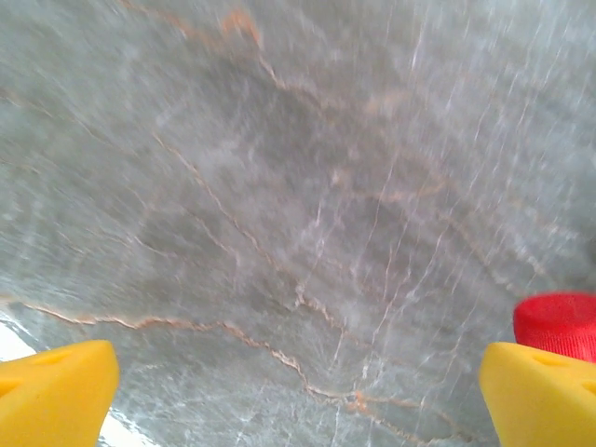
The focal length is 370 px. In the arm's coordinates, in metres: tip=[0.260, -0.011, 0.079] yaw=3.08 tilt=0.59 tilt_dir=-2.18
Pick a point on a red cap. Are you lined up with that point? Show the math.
Red cap: at (555, 321)
Where the gripper would land: (247, 312)
Offset right in the picture ≈ 0.094 m
Offset up in the picture ≈ 0.002 m
Picture right, in the arm's axes = (cos(yaw), sin(yaw)) = (cos(3.08), sin(3.08)) = (-0.998, 0.062)
Picture up, in the arm's axes = (-sin(yaw), cos(yaw)) = (-0.062, -0.998)
Move = offset right * picture right + offset up * picture up = 0.094 * (-0.998, 0.062) + 0.002 * (-0.062, -0.998) = (-0.094, 0.004) m
New position = tip + move = (0.260, -0.011) + (-0.094, 0.004) = (0.166, -0.007) m
Length of the move = sqrt((-0.094)^2 + 0.004^2) = 0.094 m
Lined up (within 0.02 m)? 0.094 >= 0.02, so no
